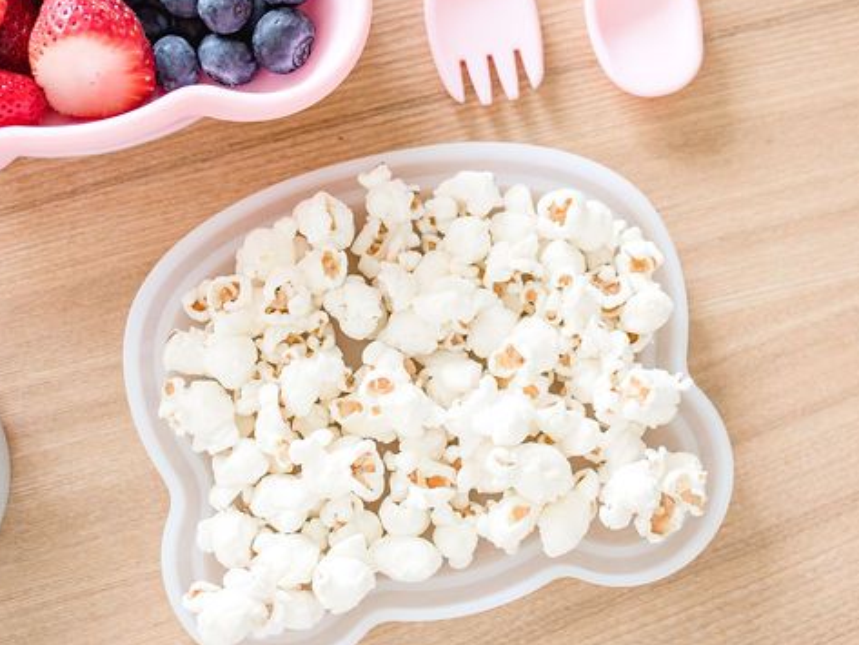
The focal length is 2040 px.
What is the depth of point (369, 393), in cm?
54.2
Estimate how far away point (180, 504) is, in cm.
55.3
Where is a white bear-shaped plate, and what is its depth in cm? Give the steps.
Location: (493, 562)
Edges: (135, 411), (721, 416)
Size in pixels = sqrt((721 - 135)^2 + (416 - 411)^2) = 586 px
Real size: about 16.1 cm
Distance = focal length * real size / size in pixels = 2040 * 16.1 / 586 = 56.0 cm
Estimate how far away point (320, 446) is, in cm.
54.0
